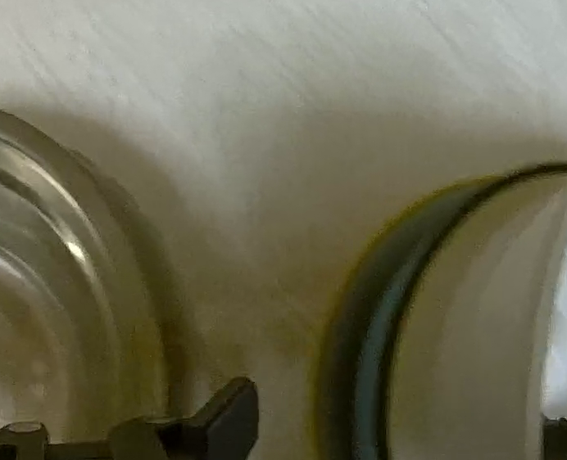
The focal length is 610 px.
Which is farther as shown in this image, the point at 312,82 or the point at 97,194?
the point at 312,82

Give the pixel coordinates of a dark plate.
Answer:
(367, 325)

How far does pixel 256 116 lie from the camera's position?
0.863ft

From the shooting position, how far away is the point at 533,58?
0.994ft

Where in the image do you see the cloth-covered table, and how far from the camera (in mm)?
[219,47], 273 mm

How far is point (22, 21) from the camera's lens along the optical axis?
0.262m

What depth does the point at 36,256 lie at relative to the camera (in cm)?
20.0

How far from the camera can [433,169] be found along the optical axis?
0.267 metres

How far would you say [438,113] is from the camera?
0.916 feet

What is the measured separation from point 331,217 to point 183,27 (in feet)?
0.375

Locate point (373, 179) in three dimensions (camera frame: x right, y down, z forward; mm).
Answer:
(38, -22, 261)

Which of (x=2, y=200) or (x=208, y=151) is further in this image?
(x=208, y=151)

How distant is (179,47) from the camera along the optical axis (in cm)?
27.0

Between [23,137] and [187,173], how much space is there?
0.272 ft

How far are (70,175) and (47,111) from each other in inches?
3.55

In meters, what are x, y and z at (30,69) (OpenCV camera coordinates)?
(-0.116, -0.072, 0.255)

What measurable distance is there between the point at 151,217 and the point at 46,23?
0.113 m

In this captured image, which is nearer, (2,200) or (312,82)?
(2,200)

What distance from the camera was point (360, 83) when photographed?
0.278 meters
